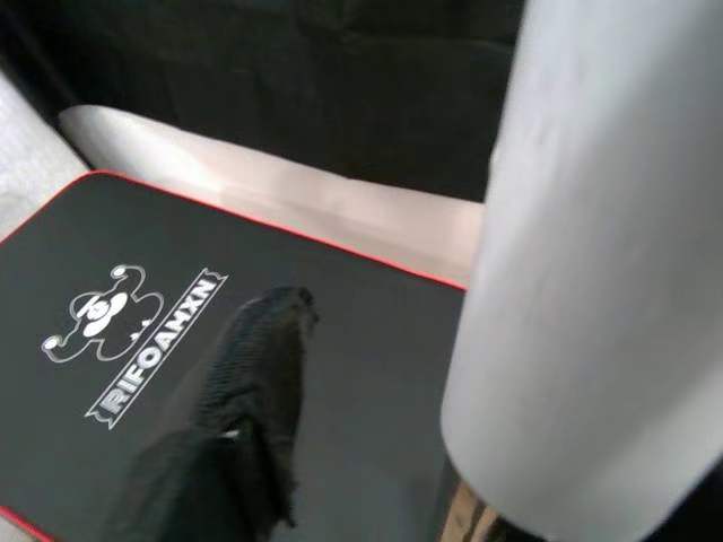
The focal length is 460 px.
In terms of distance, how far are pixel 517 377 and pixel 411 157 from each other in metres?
0.485

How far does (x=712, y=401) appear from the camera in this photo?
0.163ft

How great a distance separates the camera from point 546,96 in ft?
0.214

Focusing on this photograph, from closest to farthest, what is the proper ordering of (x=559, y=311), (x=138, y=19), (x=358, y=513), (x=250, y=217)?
(x=559, y=311) < (x=358, y=513) < (x=250, y=217) < (x=138, y=19)

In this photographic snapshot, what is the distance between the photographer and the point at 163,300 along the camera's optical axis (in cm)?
36.1

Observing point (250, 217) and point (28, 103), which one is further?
point (28, 103)

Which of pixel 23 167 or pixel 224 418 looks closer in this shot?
pixel 224 418

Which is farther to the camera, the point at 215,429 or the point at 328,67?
the point at 328,67

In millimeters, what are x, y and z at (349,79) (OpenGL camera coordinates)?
(-13, 191, -465)

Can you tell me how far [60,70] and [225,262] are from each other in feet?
1.339

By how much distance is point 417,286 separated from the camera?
14.32 inches

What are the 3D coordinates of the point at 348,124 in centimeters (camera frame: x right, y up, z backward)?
(-1.5, 15.8, -50.8)

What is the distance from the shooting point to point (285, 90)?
0.497m

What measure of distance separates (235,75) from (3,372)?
1.166 ft

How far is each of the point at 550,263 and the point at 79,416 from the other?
0.340 m

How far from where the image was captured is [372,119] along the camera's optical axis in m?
0.494

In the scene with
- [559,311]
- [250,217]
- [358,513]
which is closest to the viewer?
[559,311]

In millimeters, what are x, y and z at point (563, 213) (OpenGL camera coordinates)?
(29, 8, -66)

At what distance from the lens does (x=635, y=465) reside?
55 mm

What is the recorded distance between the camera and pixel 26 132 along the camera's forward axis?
55.5cm

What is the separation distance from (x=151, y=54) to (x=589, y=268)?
57.6 cm

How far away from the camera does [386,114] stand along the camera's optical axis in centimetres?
48.5

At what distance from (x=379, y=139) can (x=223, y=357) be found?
1.534 feet
